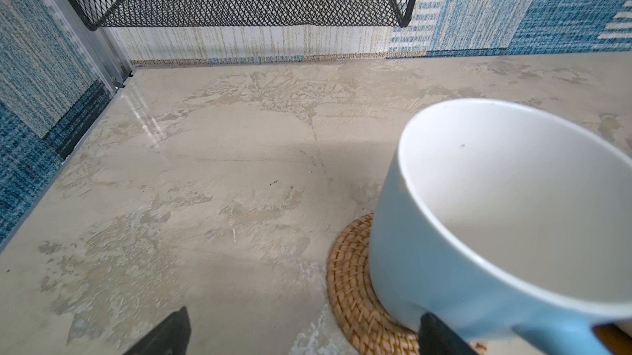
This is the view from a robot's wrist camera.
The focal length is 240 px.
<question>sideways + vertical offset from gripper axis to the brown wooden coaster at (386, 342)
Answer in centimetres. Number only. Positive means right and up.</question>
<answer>[4.8, -5.1]</answer>
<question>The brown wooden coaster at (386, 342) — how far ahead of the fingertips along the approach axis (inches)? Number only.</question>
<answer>1.0</answer>
